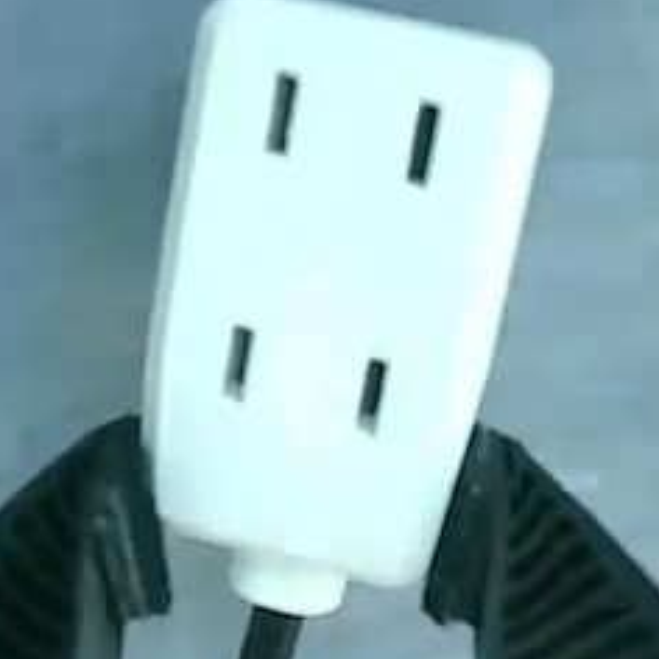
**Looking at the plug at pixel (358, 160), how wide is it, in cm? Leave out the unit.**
3.1

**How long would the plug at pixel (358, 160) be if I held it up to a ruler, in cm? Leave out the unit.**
5.8

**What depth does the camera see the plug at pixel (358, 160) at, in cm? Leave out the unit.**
10.9

